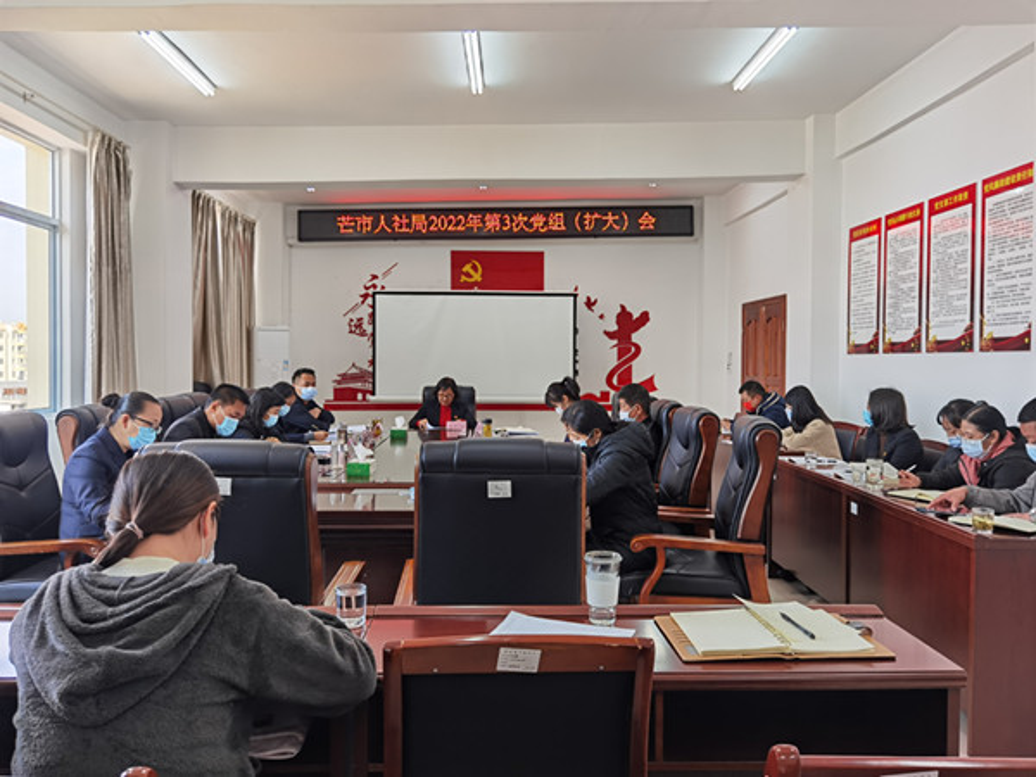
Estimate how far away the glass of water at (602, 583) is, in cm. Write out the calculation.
Edge pixels: (602, 550), (602, 625)
Physical size ≈ 17.6 cm
Apparent size = 625 - 550 = 75 px
Focal length ≈ 810 px
Depth = focal length · physical size / apparent size = 810 · 17.6 / 75 = 190.1 cm
